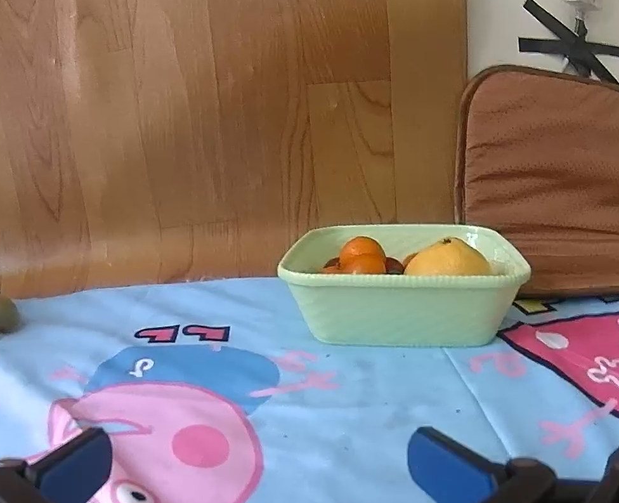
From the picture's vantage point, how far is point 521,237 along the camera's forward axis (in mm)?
521

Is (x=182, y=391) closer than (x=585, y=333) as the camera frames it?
Yes

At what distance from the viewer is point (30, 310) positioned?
0.433 metres

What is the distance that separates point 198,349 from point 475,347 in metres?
0.197

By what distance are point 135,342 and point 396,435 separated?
22.2 cm

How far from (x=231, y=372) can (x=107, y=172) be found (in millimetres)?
327

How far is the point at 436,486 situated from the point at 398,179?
1.466ft

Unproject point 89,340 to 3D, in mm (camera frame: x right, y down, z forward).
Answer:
(-180, 69, 353)

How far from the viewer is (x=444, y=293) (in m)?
0.290

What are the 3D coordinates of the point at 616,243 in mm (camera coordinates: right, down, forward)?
(391, -25, 512)

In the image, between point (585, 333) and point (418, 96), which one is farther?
point (418, 96)

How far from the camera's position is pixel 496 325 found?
30.8 cm

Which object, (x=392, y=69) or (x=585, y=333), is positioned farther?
(x=392, y=69)

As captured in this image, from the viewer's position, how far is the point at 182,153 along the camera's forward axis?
1.659 ft

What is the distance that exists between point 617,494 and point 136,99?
527mm

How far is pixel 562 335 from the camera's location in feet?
1.030

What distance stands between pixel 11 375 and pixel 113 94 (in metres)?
0.326

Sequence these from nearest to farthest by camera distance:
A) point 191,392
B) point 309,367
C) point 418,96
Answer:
1. point 191,392
2. point 309,367
3. point 418,96

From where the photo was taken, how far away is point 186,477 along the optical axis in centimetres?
20.0

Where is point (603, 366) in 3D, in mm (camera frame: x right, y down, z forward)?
(197, 68, 264)

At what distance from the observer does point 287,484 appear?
7.70 inches

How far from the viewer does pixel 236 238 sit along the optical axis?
539mm

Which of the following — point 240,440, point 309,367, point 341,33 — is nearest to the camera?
point 240,440
